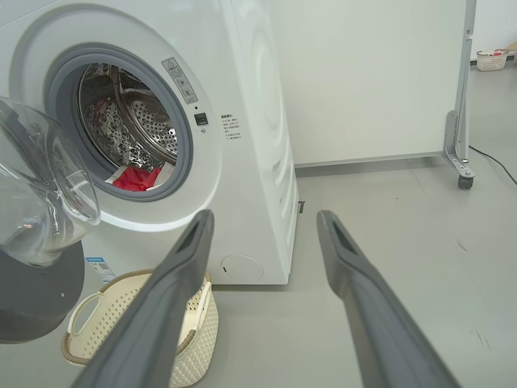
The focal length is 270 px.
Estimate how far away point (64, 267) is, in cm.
41.2
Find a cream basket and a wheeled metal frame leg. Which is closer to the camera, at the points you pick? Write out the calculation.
Cream basket: at (81, 341), depth ≈ 50.0 cm
Wheeled metal frame leg: at (467, 173), depth ≈ 84.3 cm
Comparison: 50.0 < 84.3
Closer: cream basket
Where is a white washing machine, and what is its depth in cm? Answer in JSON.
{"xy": [162, 63], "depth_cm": 42.5}
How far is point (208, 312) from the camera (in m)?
0.512
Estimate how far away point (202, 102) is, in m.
0.450
